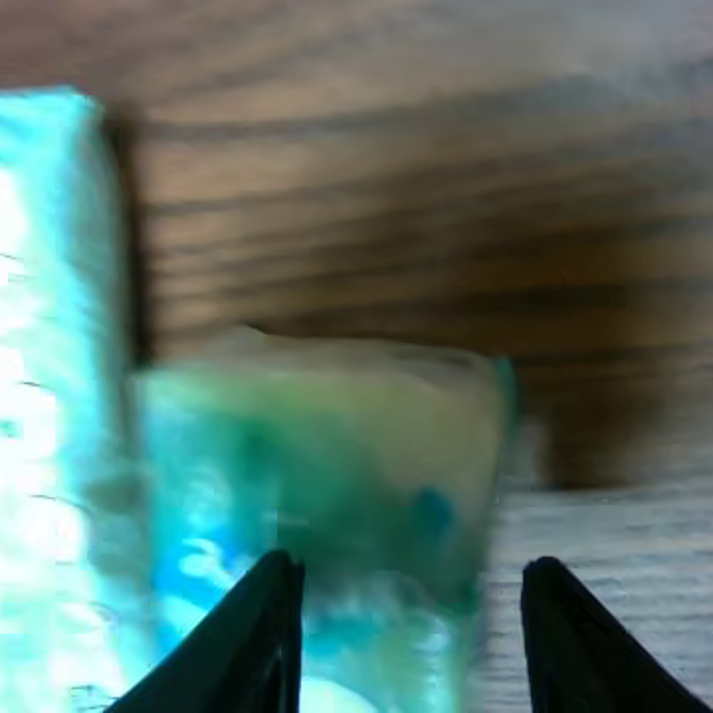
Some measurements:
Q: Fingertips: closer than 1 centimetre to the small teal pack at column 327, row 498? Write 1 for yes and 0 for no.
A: 0
